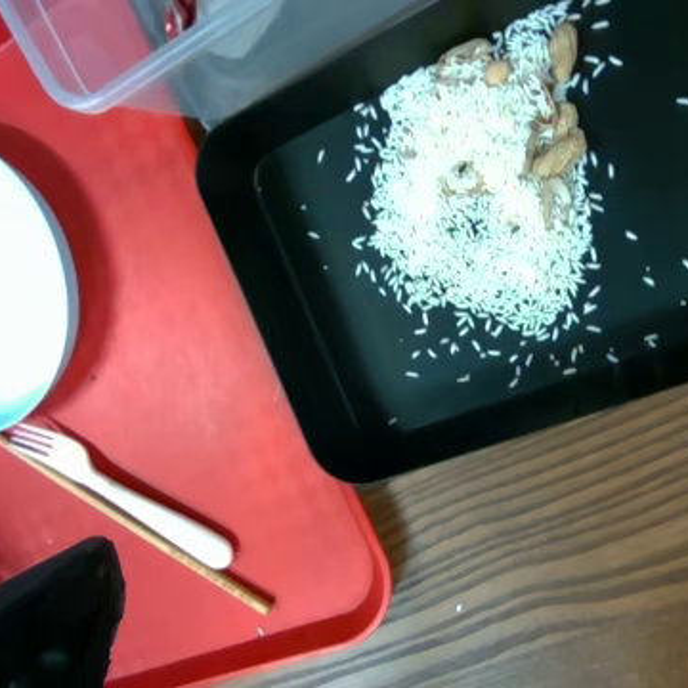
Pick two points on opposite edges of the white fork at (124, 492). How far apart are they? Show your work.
Physical size ≈ 16.6 cm
Edge pixels: (14, 426), (232, 558)
Size in the image = sqrt((232 - 14)^2 + (558 - 426)^2) = 255 px
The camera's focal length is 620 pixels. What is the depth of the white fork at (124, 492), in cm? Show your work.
Distance = focal length * physical size / size in the image = 620 * 16.6 / 255 = 40.4 cm
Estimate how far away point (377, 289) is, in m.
0.32
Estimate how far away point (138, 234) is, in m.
0.35
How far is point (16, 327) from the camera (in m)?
0.38
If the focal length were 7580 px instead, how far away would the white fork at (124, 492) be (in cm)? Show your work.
Distance = focal length * physical size / size in the image = 7580 * 16.6 / 255 = 493.4 cm
